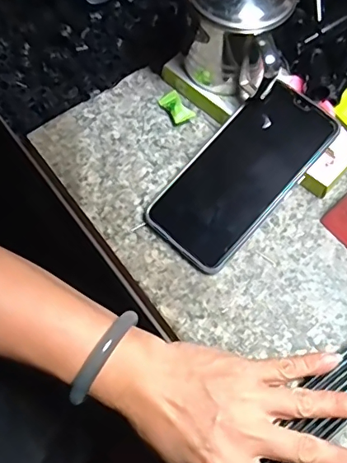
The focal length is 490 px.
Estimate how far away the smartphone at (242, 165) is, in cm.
38.2
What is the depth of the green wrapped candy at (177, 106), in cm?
42.3
